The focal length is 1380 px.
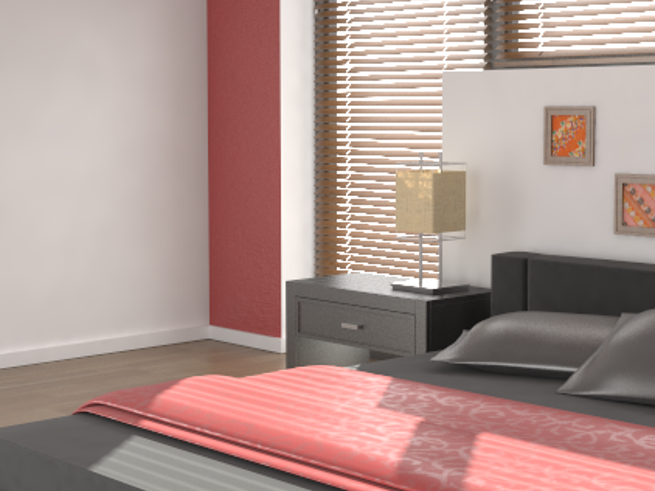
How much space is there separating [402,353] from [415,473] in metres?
2.02

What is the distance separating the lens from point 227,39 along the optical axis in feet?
20.3

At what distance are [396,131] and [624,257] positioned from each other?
4.43 ft

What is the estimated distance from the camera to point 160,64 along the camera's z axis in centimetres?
610

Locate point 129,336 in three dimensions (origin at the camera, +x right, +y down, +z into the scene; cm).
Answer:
(-88, 40, 607)

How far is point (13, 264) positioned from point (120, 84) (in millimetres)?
935

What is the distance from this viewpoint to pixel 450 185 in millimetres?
4891

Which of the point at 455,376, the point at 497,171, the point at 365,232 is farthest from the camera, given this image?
the point at 365,232

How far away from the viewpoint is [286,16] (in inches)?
234

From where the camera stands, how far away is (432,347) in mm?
4733

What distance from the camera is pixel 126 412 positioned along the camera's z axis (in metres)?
3.39

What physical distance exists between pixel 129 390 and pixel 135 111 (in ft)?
8.91

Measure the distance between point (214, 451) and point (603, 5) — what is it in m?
2.65

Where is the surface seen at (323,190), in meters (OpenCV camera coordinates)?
(-0.02, -0.24, 6.06)

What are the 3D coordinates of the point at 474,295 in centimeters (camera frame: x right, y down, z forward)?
(50, 17, 487)

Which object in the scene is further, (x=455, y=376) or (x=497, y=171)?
(x=497, y=171)

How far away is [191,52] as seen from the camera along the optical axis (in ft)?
20.4

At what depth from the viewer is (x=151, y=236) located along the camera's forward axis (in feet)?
20.1

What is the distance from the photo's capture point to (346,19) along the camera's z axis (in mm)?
5886

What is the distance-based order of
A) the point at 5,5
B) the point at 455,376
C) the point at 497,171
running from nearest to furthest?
the point at 455,376
the point at 497,171
the point at 5,5

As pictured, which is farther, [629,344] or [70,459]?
[629,344]

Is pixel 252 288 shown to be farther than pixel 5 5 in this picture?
Yes

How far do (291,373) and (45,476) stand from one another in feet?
3.25
